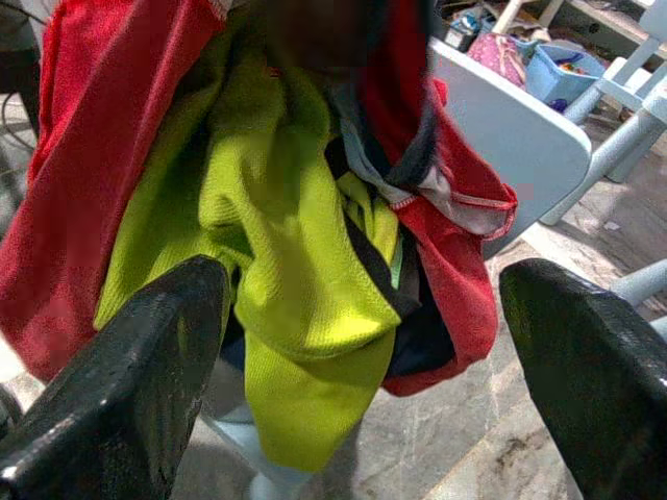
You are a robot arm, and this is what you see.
**Depth reading at point <387, 308>? Tell me briefly.**
The camera sees point <387, 308> at a depth of 0.193 meters.

**Tell me how far into the scene point <536, 473> sits, measured from the camera. Tell me briefly.**
Point <536, 473> lies at roughly 0.808 meters from the camera.

**How far would I have to move to get from point <492, 48> to point <387, 308> in a straight line? Tell me briefly.**
A straight line from point <492, 48> to point <387, 308> would be 1.586 meters long.

**Find the real distance, not the image one, between point <536, 473> and point <539, 484>. Tell me briefly.**
Taking depth into account, point <536, 473> and point <539, 484> are 0.019 meters apart.

**is point <437, 168> nearer to camera compared to point <492, 48>
Reply YES or NO.**
YES

**What's the camera's distance to point <539, 484>? Tell me briefly.**
Relative to the camera, point <539, 484> sits at a depth of 0.796 meters.

**Let me check the distance from point <522, 295> to point <437, 168>. Tell me briefly.**
The real-world distance between point <522, 295> and point <437, 168> is approximately 0.141 meters.

**Which one's further back, point <522, 295> or point <377, 235>? Tell me briefly.**
Of the two, point <522, 295> and point <377, 235>, the farther is point <377, 235>.

